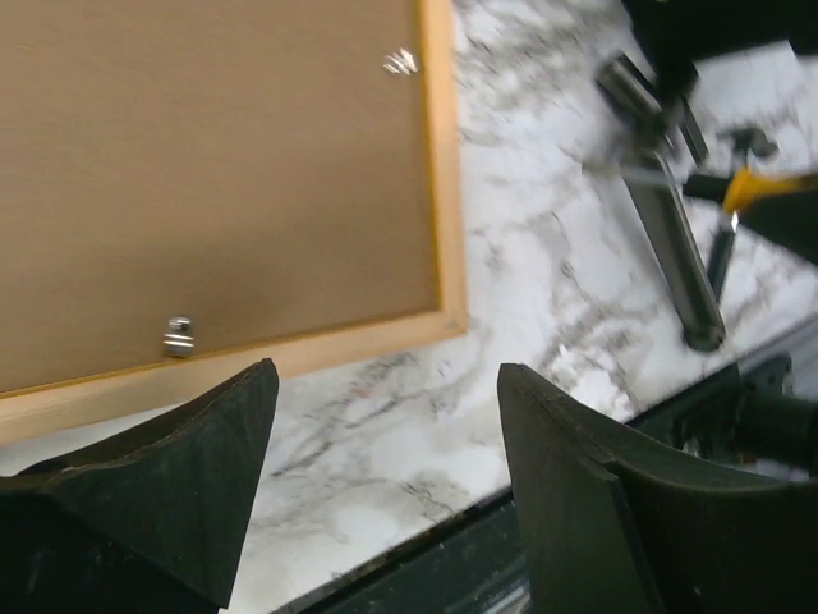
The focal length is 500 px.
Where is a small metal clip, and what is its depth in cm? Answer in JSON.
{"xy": [177, 342], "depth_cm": 18.6}
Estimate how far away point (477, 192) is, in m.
0.269
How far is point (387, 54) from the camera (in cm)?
22.0
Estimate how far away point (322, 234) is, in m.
0.213
